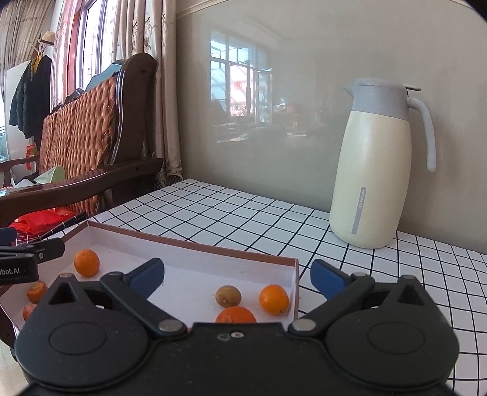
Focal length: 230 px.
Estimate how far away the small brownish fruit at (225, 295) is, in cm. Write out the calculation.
Actual size ≈ 2.7 cm
Edge pixels: (215, 298), (240, 293)
Size in the image = sqrt((240 - 215)^2 + (298 - 293)^2) = 25 px
Distance = focal length * actual size / size in the image = 230 * 2.7 / 25 = 24.8 cm
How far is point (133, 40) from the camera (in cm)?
55.7
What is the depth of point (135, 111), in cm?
57.3
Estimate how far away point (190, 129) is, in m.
0.656
